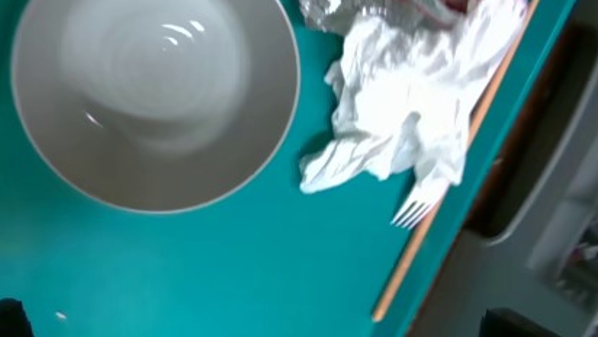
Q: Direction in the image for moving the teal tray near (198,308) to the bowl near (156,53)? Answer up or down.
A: Up.
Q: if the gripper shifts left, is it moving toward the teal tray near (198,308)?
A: Yes.
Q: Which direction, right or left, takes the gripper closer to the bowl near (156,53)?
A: Left.
